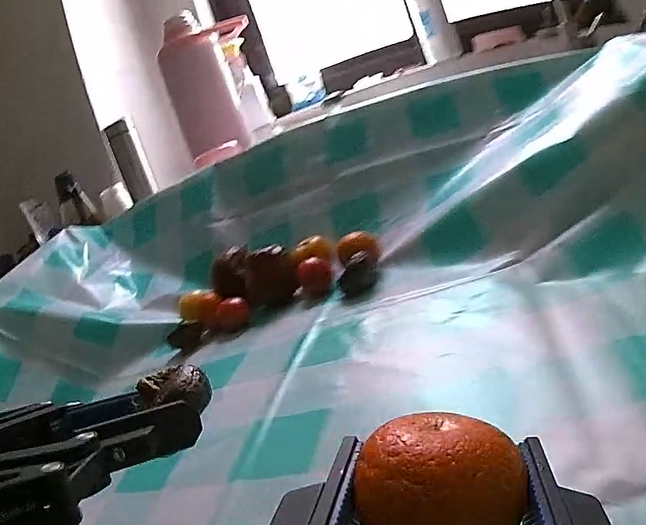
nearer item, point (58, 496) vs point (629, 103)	point (58, 496)
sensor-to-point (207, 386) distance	196 mm
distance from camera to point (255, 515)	221 mm
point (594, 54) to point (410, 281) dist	394 mm
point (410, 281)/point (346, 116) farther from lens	point (346, 116)
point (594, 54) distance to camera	504 mm
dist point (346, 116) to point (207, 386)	478 mm
